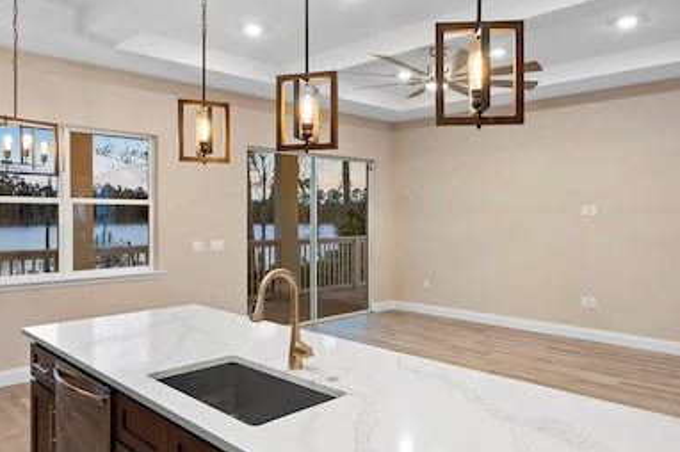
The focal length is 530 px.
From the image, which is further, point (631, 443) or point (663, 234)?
point (663, 234)

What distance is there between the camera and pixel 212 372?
2.07 m

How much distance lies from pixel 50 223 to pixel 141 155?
1093 mm

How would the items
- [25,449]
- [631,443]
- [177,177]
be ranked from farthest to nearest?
[177,177], [25,449], [631,443]

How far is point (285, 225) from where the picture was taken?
6.91 meters

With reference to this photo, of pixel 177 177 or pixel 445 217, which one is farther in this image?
pixel 445 217

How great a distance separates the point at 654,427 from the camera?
1.42 meters

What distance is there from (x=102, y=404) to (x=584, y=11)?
3792 millimetres

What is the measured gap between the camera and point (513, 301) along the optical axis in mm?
6725

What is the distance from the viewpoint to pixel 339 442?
1313 mm

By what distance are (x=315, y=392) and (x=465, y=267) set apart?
18.6ft

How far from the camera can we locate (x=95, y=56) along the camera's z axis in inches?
184

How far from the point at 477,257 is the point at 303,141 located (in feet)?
17.6

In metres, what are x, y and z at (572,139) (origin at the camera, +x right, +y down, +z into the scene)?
(2.71, -1.01, 6.20)

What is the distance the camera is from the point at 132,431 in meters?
1.76

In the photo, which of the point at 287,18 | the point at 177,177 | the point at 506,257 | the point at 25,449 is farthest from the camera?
the point at 506,257

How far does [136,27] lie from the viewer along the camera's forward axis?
13.5ft

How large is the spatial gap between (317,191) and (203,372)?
524 cm

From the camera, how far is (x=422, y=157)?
7.68 metres

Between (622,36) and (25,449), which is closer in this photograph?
(25,449)

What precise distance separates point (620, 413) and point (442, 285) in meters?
5.97

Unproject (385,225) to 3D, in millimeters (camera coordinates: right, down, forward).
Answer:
(680, -16, 7971)

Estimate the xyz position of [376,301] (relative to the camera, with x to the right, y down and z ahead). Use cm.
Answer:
(54, 111, 782)
